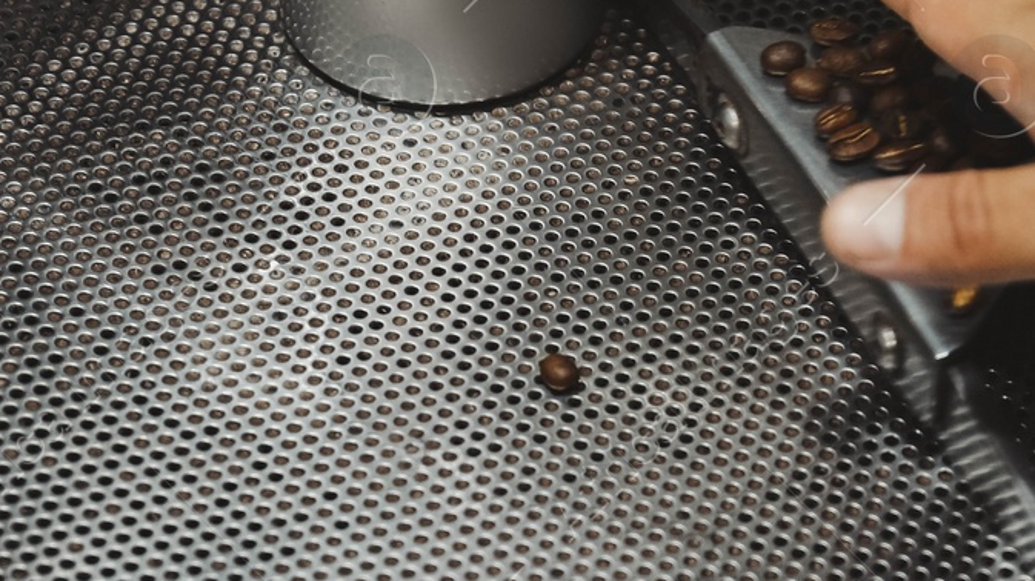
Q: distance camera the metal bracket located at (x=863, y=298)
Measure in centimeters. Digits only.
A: 81.8
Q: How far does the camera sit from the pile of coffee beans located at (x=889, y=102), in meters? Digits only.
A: 0.828
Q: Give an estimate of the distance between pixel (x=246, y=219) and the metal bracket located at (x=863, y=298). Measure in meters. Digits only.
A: 0.149
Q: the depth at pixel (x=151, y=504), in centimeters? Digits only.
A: 77.4
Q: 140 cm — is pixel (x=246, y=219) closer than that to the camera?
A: Yes
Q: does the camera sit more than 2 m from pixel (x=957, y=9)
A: No
